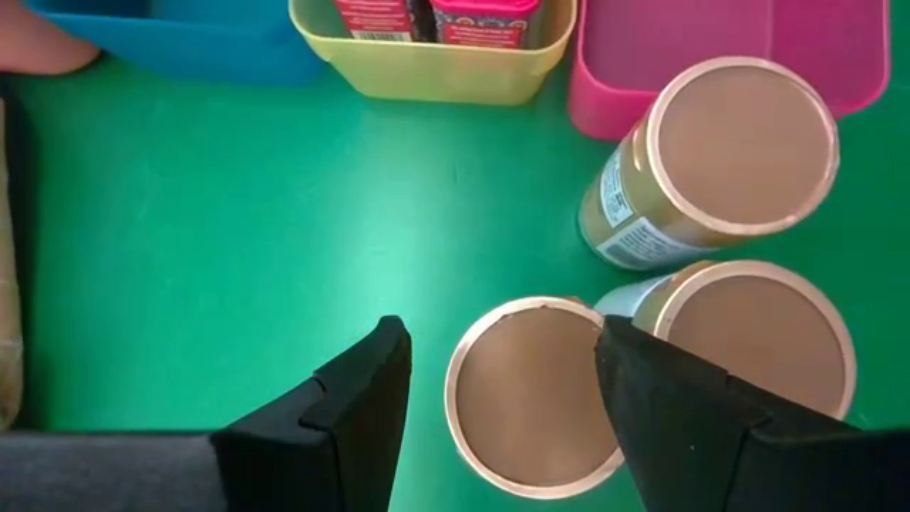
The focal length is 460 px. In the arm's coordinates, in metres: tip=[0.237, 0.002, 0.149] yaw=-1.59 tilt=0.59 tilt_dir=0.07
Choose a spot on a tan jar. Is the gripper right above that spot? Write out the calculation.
Tan jar: pixel (718, 172)
Spot straight below the gripper: (499, 348)
Error right in the picture ≈ 0.072 m
Error up in the picture ≈ 0.055 m
Picture right, in the arm's axes = (cos(yaw), sin(yaw)) = (cos(-1.59), sin(-1.59)) = (-0.019, -1.000)
Picture up, in the arm's axes = (-sin(yaw), cos(yaw)) = (1.000, -0.019)
Move = error right × picture right + error up × picture up = 0.072 × (-0.019, -1.000) + 0.055 × (1.000, -0.019) = (0.054, -0.073) m
Goal = tip + move = (0.237, 0.002) + (0.054, -0.073) = (0.291, -0.071) m
Length of the move = √(0.054² + (-0.073)²) = 0.091 m
Lined up (within 0.02 m)? 0.091 ≥ 0.02, so no
